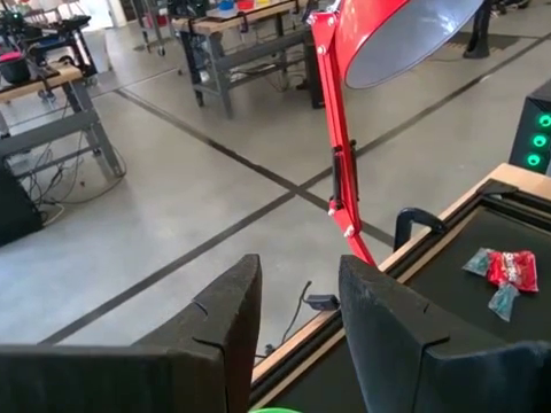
what depth is point (186, 303) at
A) 1.84 meters
B) 1.22 meters
C) 0.81 meters
D) 0.54 meters
A)
Camera-to-point (185, 204) range?
A) 2.56 meters
B) 4.80 meters
C) 8.98 meters
A)
Report the depth value at point (155, 238).
A) 1.38 meters
B) 0.82 meters
C) 2.30 meters
D) 0.49 meters
C)
Tell me how far into the scene point (332, 274) sits, measured from the camera.
A) 1.09 meters
B) 5.32 meters
C) 1.85 meters
D) 3.13 meters
C)
Report the depth value at point (87, 298).
A) 1.96 meters
B) 3.39 meters
A)
Measure the straight-line distance from point (155, 238) to point (105, 241).
A) 0.50 meters
B) 0.24 meters
C) 0.34 meters
C)
Please tell me the depth of point (289, 231) as seen from the camera.
A) 2.17 meters
B) 4.54 meters
A)
distance camera point (105, 241)
A) 2.35 meters
B) 4.47 meters
A)
